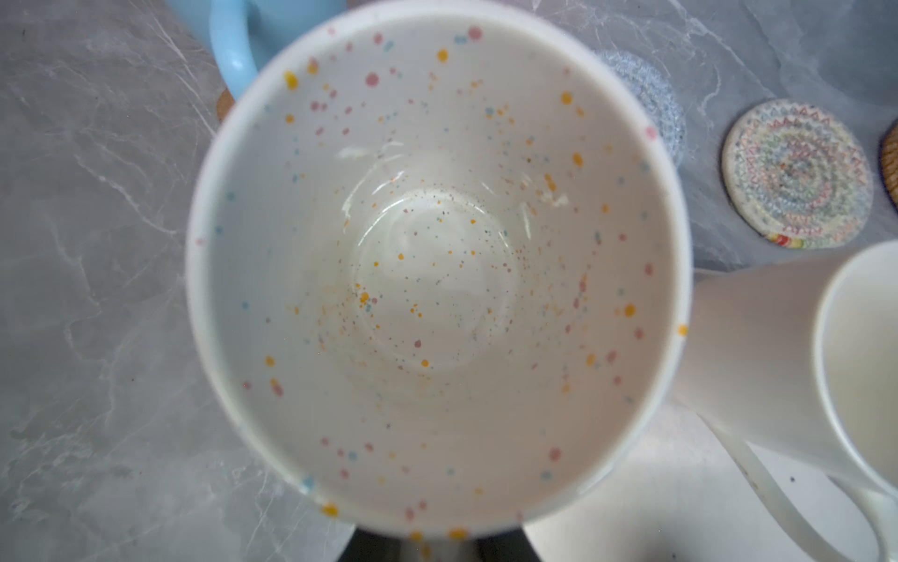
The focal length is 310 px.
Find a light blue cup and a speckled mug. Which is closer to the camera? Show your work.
Light blue cup: pixel (244, 30), depth ≈ 11.4 cm
Speckled mug: pixel (441, 256), depth ≈ 13.9 cm
Comparison: 11.4 < 13.9
Closer: light blue cup
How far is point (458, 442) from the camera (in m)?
0.077
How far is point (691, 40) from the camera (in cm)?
23.9
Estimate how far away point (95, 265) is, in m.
0.197
